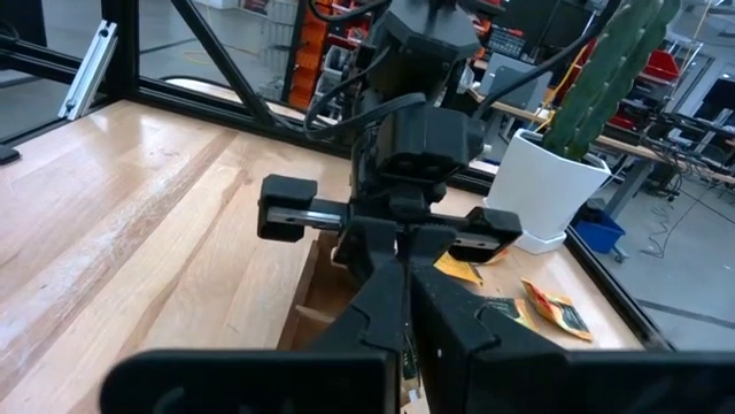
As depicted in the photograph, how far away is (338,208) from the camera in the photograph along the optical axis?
0.253m

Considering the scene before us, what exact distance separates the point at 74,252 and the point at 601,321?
54.6cm

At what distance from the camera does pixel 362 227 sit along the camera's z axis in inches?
9.09

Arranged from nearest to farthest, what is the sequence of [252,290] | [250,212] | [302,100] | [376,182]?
[376,182] < [252,290] < [250,212] < [302,100]

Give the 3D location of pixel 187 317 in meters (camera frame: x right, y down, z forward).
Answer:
(-0.140, 0.084, 0.282)

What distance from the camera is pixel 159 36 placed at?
345.6 cm

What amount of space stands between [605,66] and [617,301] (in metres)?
0.294

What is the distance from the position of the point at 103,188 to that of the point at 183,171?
0.287 ft

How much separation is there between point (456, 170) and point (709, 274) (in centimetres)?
365.7

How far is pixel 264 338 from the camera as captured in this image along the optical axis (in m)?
0.286

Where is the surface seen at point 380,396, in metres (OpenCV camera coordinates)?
(0.001, 0.018, 0.035)

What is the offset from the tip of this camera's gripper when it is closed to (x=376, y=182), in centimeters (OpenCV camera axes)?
(-0.6, -3.6, 14.0)

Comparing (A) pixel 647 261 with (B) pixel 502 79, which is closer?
(B) pixel 502 79

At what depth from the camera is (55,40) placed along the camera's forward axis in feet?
8.487

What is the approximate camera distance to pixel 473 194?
652 mm

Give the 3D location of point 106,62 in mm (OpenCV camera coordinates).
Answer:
(-377, -208, 522)

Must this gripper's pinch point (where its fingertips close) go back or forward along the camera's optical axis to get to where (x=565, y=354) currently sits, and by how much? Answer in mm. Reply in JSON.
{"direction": "back", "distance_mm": 73}

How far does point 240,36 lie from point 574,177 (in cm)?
393.7

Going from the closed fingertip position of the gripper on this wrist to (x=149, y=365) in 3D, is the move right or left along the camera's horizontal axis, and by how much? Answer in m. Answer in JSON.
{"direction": "left", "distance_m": 0.031}

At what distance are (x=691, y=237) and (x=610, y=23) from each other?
13.337ft

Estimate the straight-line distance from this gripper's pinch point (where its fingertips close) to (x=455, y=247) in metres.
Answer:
0.193

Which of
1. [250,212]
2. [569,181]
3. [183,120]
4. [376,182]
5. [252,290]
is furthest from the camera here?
[183,120]

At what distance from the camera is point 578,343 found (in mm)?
388

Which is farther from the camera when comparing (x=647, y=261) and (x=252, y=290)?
(x=647, y=261)

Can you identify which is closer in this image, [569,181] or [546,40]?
[569,181]

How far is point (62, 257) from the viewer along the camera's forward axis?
0.969ft

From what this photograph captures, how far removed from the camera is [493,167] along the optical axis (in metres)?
0.757
